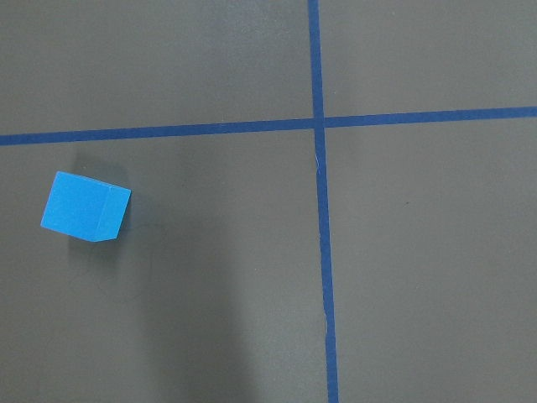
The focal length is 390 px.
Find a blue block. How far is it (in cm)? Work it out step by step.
Pixel: (85, 209)
Endpoints: (49, 197), (121, 219)
Span in the image = sqrt((121 - 49)^2 + (219 - 197)^2) = 75 px
True span: about 6.3 cm
Depth = focal length * true span / span in the image = 390 * 6.3 / 75 = 32.8 cm
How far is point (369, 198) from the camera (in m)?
0.379
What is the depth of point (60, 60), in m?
0.381
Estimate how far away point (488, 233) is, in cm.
37.8
